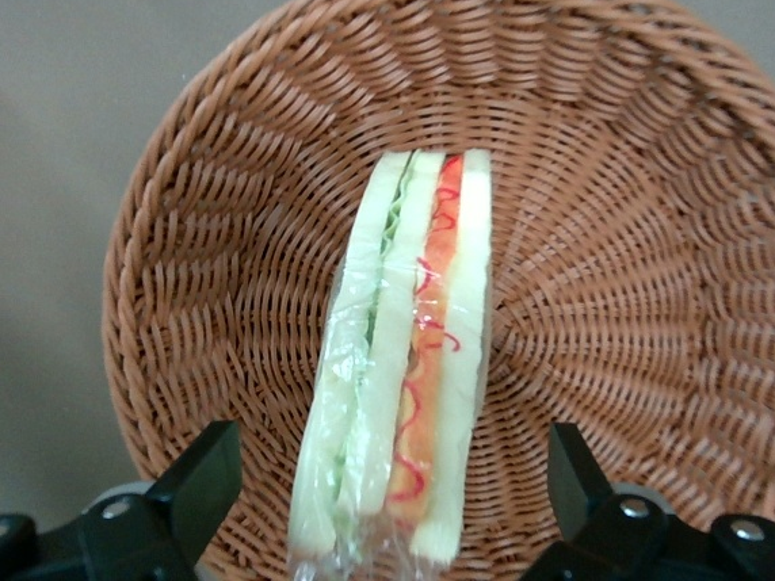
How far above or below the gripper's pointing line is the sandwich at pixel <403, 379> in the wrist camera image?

Moving 0.7in up aligns it.

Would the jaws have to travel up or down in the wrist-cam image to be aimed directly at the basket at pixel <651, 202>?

Up, toward the basket at pixel <651, 202>.

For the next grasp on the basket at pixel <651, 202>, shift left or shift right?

Right, I think.

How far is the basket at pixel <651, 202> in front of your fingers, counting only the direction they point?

3.3in ahead.

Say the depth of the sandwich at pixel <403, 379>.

I'd say 6.2in.

